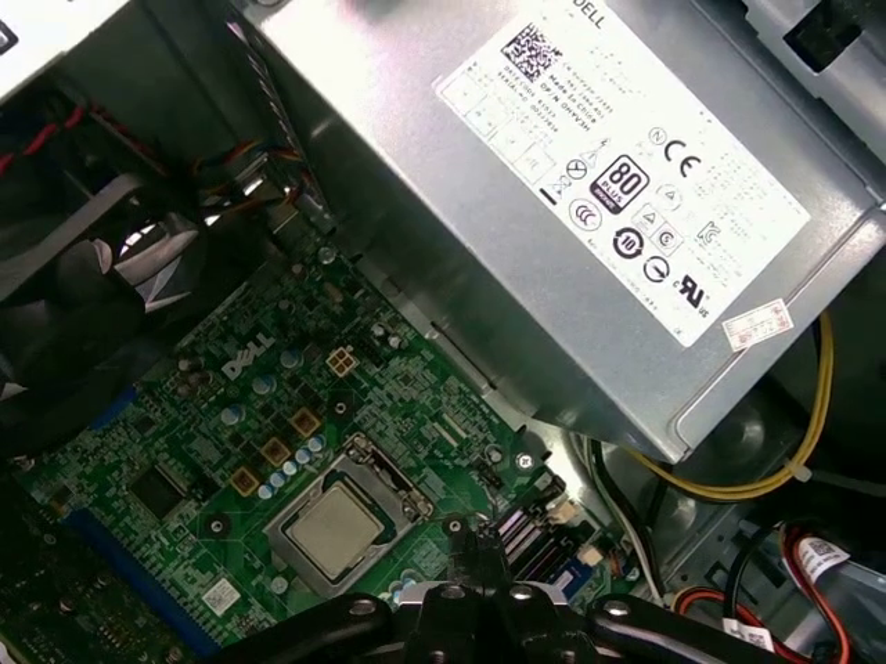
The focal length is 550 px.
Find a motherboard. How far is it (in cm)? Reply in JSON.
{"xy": [287, 466], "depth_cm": 24.0}
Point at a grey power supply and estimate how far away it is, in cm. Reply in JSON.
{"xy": [611, 197], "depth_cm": 12.0}
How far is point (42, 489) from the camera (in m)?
0.24
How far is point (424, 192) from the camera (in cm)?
11.7
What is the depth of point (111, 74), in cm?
12.9
